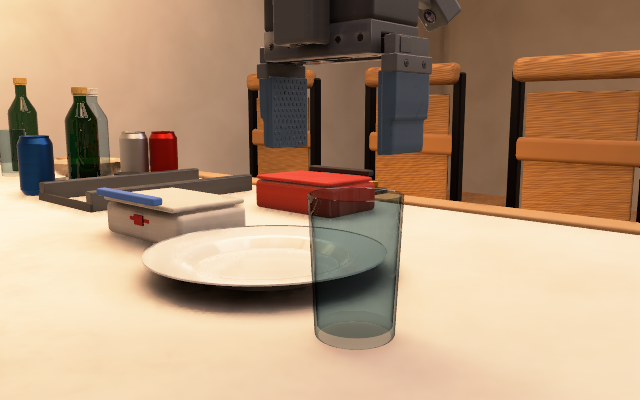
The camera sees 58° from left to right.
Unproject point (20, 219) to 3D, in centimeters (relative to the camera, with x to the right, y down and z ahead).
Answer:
(-47.7, 3.1, 91.7)

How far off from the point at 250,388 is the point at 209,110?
2500mm

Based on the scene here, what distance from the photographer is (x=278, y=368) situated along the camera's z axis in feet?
1.275

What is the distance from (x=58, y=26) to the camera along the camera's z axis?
2193mm

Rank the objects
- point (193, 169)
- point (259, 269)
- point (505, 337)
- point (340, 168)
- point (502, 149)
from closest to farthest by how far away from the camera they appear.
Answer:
point (505, 337)
point (259, 269)
point (340, 168)
point (193, 169)
point (502, 149)

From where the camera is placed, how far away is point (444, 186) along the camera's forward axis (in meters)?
1.935

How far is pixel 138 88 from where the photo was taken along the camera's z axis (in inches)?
97.08

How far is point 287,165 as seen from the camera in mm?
2344

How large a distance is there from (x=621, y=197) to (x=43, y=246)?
141.5 centimetres

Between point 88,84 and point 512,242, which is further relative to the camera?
point 88,84

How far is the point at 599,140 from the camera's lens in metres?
1.560

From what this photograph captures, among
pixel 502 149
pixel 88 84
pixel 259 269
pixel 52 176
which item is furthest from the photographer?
pixel 502 149

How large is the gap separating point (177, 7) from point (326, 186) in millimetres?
1964

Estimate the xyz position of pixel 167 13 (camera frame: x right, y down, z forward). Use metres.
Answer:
(-0.670, -0.820, 2.532)

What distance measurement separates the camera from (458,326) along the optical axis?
46.3cm

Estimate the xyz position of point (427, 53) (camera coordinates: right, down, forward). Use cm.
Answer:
(6.9, -9.4, 36.9)

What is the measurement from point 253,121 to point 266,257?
6.047ft

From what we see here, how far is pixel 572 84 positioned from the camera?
12.043 feet

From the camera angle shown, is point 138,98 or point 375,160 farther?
point 138,98

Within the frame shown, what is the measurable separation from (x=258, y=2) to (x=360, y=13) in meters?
2.728

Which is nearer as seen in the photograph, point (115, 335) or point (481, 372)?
point (481, 372)

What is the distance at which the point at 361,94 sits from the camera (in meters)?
3.593

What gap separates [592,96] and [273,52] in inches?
55.31
